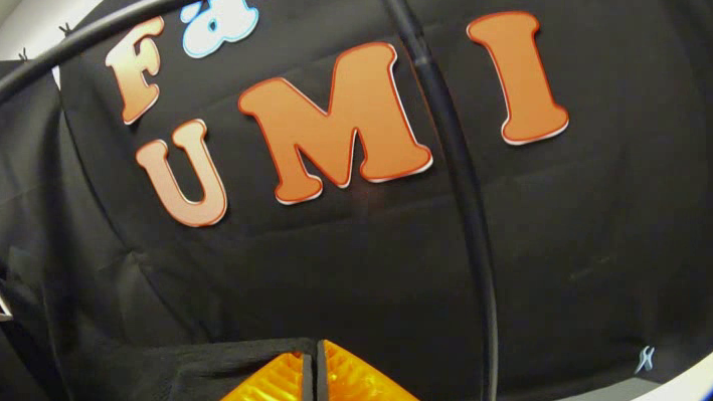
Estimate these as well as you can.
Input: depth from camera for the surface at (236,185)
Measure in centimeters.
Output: 80.5 centimeters
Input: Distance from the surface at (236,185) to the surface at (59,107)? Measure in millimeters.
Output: 1047 millimeters
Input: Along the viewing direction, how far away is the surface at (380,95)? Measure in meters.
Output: 0.671 meters
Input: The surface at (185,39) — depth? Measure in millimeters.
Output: 723 millimeters
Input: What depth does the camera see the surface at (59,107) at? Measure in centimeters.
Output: 88.9 centimeters
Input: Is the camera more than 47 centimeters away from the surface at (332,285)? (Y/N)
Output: Y
